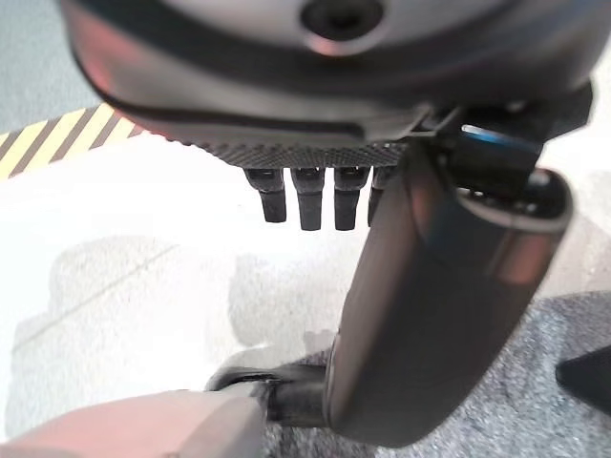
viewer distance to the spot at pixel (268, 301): 42 centimeters.
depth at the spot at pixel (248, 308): 42 centimeters.
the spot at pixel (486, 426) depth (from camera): 37 centimeters.
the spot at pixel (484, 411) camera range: 38 centimeters.
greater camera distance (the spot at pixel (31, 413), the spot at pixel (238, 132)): The spot at pixel (31, 413).
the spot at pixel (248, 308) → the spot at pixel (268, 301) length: 3 centimeters.
